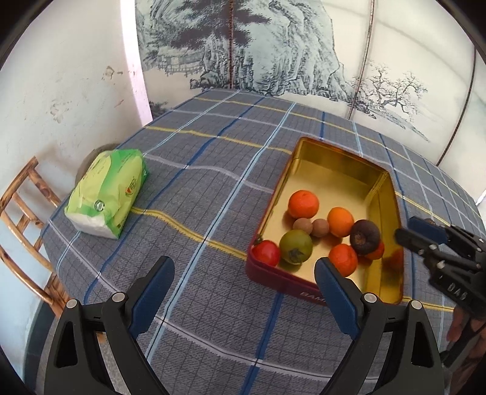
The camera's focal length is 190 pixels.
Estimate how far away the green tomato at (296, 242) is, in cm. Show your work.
Real size ~ 3.7 cm
Edge pixels: (296, 229), (296, 265)
Size in the image = 265 - 229 = 36 px
Distance from the camera = focal length * real size / size in the image = 190 * 3.7 / 36 = 19.5 cm
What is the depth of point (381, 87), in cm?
44.0
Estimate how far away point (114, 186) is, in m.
0.201
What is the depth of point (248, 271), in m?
0.180
